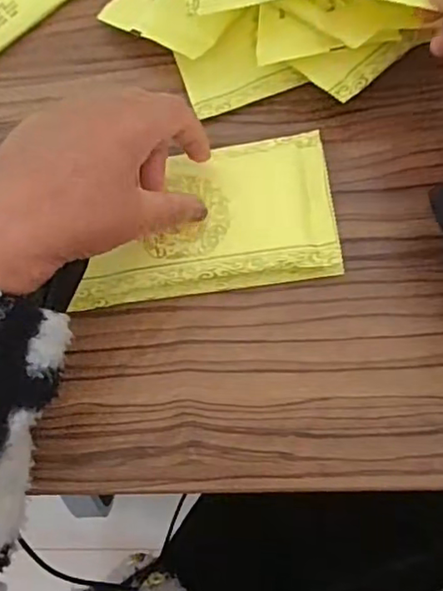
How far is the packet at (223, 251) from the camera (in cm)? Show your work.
Opposite edges: (70, 306), (343, 261)
Actual span ≈ 17.3 cm
Span in pixels = √((343 − 70)² + (306 − 261)²) = 277 px
Focal length ≈ 580 px
Depth = focal length × actual span ÷ span in pixels = 580 × 17.3 ÷ 277 = 36.2 cm
